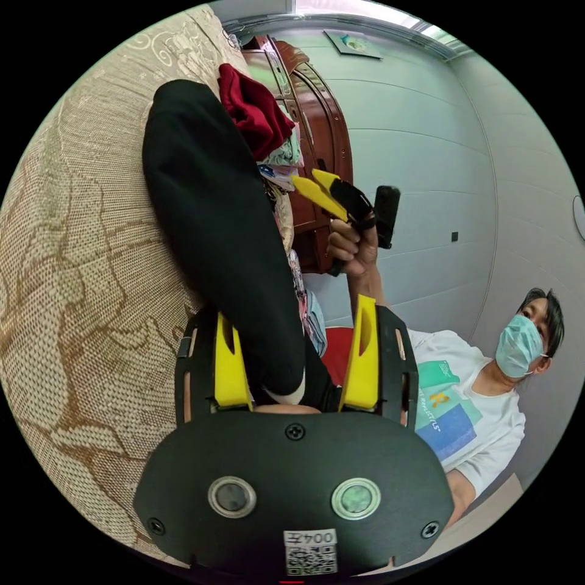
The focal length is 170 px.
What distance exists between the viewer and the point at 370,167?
3.579 feet

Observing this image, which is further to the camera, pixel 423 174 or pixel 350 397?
pixel 423 174

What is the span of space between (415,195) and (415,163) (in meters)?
0.310

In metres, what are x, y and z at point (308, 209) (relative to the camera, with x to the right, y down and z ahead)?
(0.097, -0.595, 1.070)

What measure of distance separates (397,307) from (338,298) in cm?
70.0

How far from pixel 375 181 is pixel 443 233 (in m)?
0.896

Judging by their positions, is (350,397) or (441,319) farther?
(441,319)

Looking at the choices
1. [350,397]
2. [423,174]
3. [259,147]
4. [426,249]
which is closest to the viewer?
[350,397]

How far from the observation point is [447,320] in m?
1.772

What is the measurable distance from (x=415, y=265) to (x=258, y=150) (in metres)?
1.687

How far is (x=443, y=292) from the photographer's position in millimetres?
1579

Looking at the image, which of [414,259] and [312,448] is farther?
[414,259]

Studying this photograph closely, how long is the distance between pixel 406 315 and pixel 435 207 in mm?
1215

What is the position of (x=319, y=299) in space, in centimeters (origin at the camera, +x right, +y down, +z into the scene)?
(25.0, 1.2, 172.7)

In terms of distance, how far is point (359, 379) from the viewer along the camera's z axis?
0.223 feet

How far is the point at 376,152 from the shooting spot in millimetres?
1016

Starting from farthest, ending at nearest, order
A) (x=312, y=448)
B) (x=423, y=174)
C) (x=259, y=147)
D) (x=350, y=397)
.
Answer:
(x=423, y=174)
(x=259, y=147)
(x=350, y=397)
(x=312, y=448)

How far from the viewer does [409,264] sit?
4.790 ft

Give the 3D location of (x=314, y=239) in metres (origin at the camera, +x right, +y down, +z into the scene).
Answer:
(0.146, -0.418, 1.184)

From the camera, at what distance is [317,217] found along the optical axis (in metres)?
1.103

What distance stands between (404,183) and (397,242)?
0.555 metres

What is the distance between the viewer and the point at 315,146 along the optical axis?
3.164ft

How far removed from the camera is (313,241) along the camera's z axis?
1195 mm
